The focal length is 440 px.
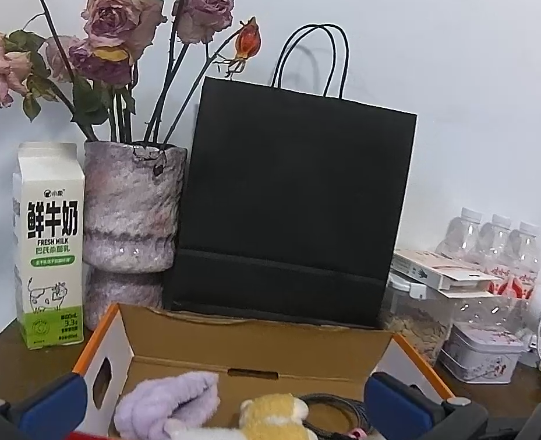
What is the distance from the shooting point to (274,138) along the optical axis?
1.608 feet

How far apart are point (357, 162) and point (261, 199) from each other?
119 millimetres

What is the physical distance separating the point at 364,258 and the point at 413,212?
169 millimetres

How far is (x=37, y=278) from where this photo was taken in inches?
16.76

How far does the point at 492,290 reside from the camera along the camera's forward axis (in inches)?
23.92

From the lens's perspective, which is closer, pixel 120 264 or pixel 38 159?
pixel 38 159

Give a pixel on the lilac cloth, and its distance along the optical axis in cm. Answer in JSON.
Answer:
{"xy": [168, 402], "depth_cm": 31.2}

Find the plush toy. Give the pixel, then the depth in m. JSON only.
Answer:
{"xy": [269, 426], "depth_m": 0.299}

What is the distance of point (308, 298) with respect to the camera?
516 mm

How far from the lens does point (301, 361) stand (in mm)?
484

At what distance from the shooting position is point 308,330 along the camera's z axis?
0.477 m

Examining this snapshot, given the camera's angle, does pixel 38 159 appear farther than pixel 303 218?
No

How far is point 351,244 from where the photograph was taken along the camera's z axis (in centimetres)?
50.8

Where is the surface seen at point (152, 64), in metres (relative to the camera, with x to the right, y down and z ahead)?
(-0.158, -0.218, 0.562)

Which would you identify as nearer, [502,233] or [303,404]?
[303,404]

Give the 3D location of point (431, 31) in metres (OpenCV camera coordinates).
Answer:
(0.246, -0.288, 0.585)

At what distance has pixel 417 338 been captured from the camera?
543 mm

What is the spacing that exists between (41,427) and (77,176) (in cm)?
39.3

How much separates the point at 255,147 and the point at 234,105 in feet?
0.175
